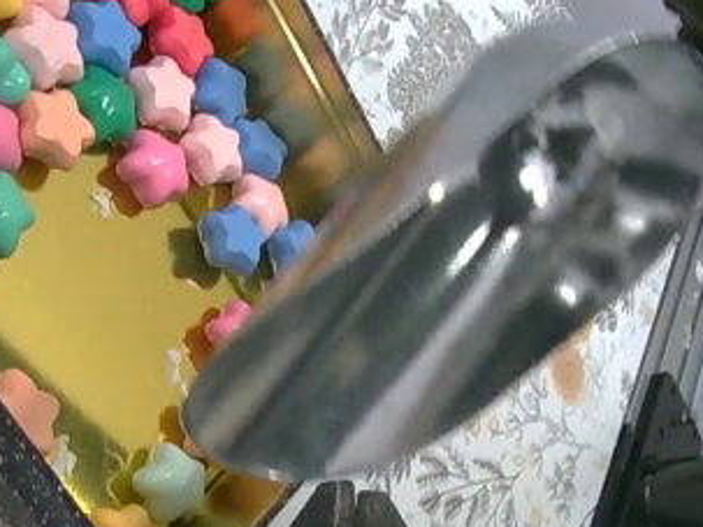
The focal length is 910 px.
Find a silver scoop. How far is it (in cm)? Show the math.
Location: (544, 189)
Endpoints: (242, 473), (683, 47)
Apparent span = sqrt((683 - 242)**2 + (473 - 47)**2) = 613 px
Physical span ~ 10.3 cm
Distance = focal length * physical span / apparent span = 910 * 10.3 / 613 = 15.3 cm
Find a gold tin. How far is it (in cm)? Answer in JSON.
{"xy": [105, 296], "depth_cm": 27.4}
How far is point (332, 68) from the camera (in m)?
0.30
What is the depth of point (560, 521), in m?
0.47
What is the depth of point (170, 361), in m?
0.29
